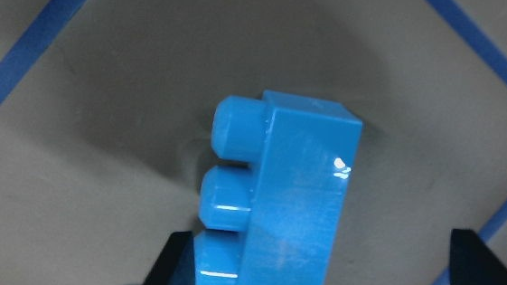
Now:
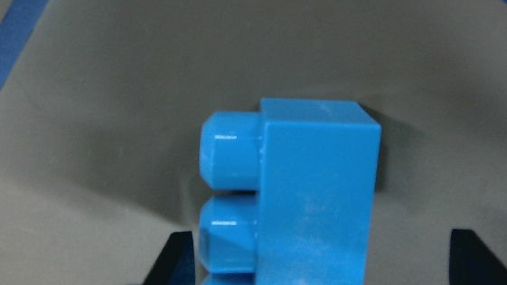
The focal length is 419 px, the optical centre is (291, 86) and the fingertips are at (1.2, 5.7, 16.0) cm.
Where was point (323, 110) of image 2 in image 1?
[315, 106]
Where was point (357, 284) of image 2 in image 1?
[328, 248]
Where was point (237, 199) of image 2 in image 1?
[237, 170]
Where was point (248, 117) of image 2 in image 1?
[257, 103]
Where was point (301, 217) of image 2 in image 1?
[290, 188]
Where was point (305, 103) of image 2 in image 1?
[301, 99]
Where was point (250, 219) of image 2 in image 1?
[247, 187]
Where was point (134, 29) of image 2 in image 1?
[168, 18]
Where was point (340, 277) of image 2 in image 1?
[314, 240]
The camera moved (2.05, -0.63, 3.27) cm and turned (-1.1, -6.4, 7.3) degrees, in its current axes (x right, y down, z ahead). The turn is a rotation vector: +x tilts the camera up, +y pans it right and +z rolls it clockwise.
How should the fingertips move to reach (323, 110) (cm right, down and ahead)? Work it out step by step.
Match in image 1: (315, 106)
Lens distortion: small
Without the rotation = (315, 106) rotated by (1.1, 6.4, -7.3) degrees = (364, 92)
Disparity in x = 364 - 323 = 41 px
Pixels from centre = 364 - 291 = 73 px
Depth = (focal length * move right - pixels from centre * move ahead) / disparity = (419 * 2.05 - 73 * 3.27) / 41 = (858.95 - 238.71) / 41 = 620.24 / 41 = 15.1 cm
Right of the camera = (x - centre x) * depth / focal length = (323 - 291) * 15.1 / 419 = 1.2 cm
Down from the camera = (y - centre y) * depth / focal length = (110 - 86) * 15.1 / 419 = 0.9 cm
From the fingertips = (right, down, depth) - fingertips = (1.2, 0.9, 15.1) - (1.2, 5.7, 16.0) = (0.0, -4.8, -0.9) cm
Would the fingertips close on that exact spot? no
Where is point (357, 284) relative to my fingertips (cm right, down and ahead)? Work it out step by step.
Match in image 1: (328, 248)
Lens distortion: small
Without the rotation = (328, 248) rotated by (1.1, 6.4, -7.3) degrees = (395, 233)
Disparity in y = 233 - 284 = -51 px
Pixels from centre = 233 - 86 = 147 px
Depth = (focal length * move down - pixels from centre * move ahead) / disparity = (419 * (-0.63) - 147 * 3.27) / (-51) = (-263.97 - 480.69) / (-51) = -744.66 / (-51) = 14.6 cm
Right of the camera = (x - centre x) * depth / focal length = (357 - 291) * 14.6 / 419 = 2.3 cm
Down from the camera = (y - centre y) * depth / focal length = (284 - 86) * 14.6 / 419 = 6.9 cm
From the fingertips = (right, down, depth) - fingertips = (2.3, 6.9, 14.6) - (1.2, 5.7, 16.0) = (1.1, 1.2, -1.4) cm
Would the fingertips close on that exact spot? yes
